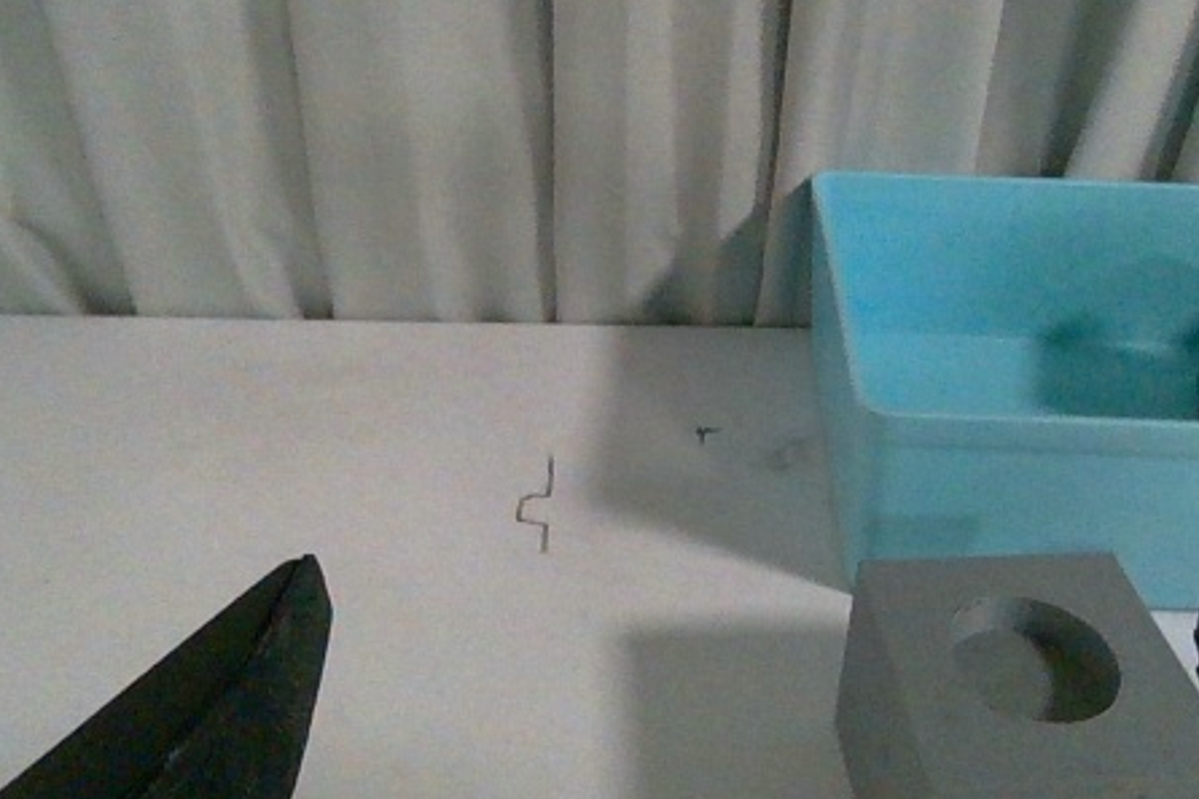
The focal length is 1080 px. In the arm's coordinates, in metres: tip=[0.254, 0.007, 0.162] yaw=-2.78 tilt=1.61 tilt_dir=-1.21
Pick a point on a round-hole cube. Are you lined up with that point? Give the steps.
Round-hole cube: pixel (1022, 773)
Spot straight below the gripper: below the image
Error right in the image ≈ 0.101 m
Error up in the image ≈ 0.124 m
Image right, in the arm's axes = (cos(yaw), sin(yaw)) = (cos(-2.78), sin(-2.78)) = (-0.935, -0.354)
Image up, in the arm's axes = (-sin(yaw), cos(yaw)) = (0.354, -0.935)
Move = error right × image right + error up × image up = 0.101 × (-0.935, -0.354) + 0.124 × (0.354, -0.935) = (-0.051, -0.152) m
Target = tip + move = (0.254, 0.007) + (-0.051, -0.152) = (0.203, -0.145) m
Length of the move = √((-0.051)² + (-0.152)²) = 0.160 m
Lined up (within 0.02 m)? 0.160 ≥ 0.02, so no
